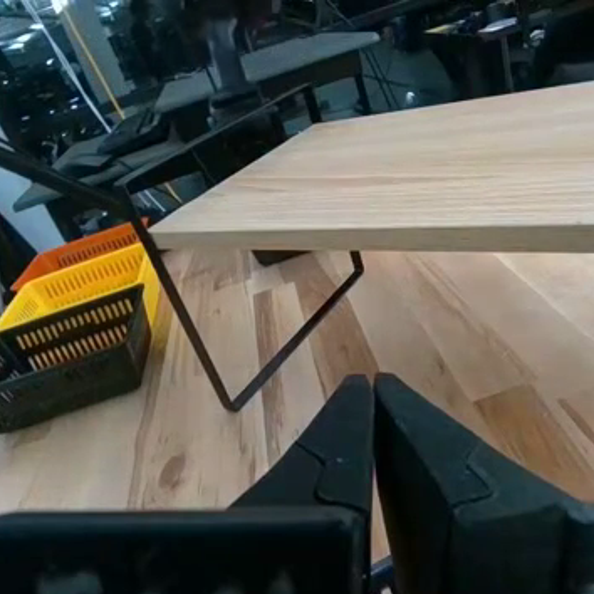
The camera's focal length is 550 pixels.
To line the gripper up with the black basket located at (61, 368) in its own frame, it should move 22 cm left and 15 cm down.
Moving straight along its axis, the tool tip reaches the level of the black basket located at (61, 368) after 30 cm.
